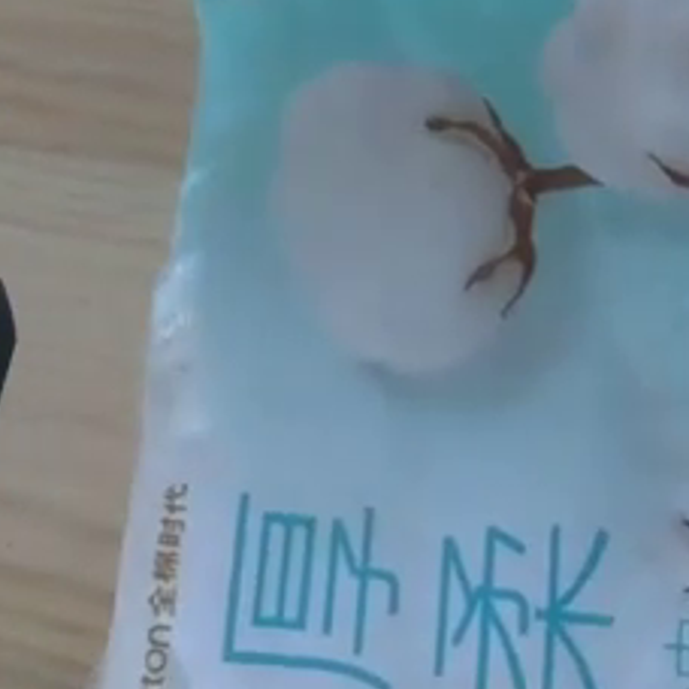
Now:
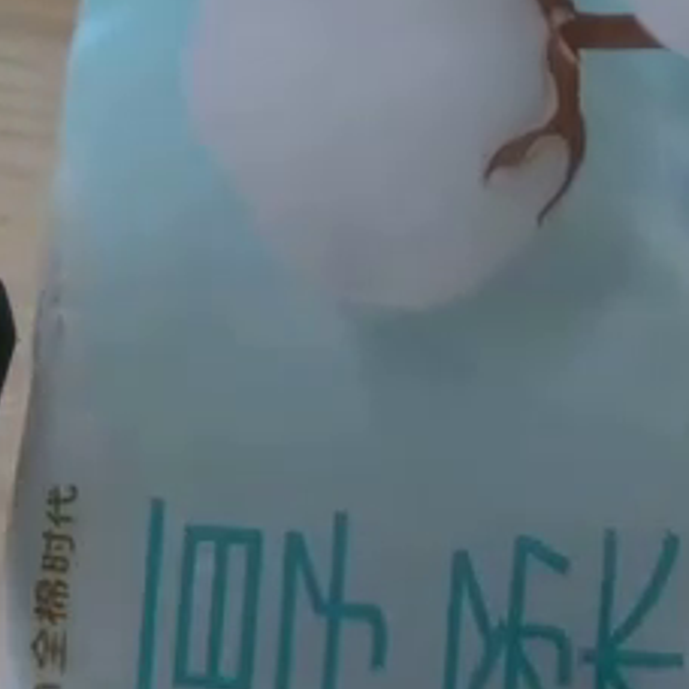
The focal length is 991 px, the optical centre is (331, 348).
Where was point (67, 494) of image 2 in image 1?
[180, 490]
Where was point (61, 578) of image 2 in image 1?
[174, 550]
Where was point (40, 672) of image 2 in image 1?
[155, 617]
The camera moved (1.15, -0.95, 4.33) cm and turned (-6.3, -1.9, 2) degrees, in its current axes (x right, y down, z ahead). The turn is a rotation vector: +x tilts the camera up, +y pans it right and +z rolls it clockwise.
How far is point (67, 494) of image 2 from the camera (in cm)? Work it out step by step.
Same point in image 1: (180, 490)
Lens distortion: small
Corrected for the turn = (180, 490) rotated by (6.3, 1.9, -2) degrees = (218, 384)
Disparity in x = 218 - 67 = 151 px
Pixels from centre = 218 - 331 = -113 px
Depth = (focal length × move right - pixels from centre × move ahead) / disparity = (991 × 1.15 - (-113) × 4.33) / 151 = (1139.65 - (-489.29)) / 151 = 1628.94 / 151 = 10.8 cm
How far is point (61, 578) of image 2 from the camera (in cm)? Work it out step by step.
Same point in image 1: (174, 550)
Lens distortion: small
Corrected for the turn = (174, 550) rotated by (6.3, 1.9, -2) degrees = (215, 443)
Disparity in x = 215 - 61 = 154 px
Pixels from centre = 215 - 331 = -116 px
Depth = (focal length × move right - pixels from centre × move ahead) / disparity = (991 × 1.15 - (-116) × 4.33) / 154 = (1139.65 - (-502.28)) / 154 = 1641.93 / 154 = 10.7 cm
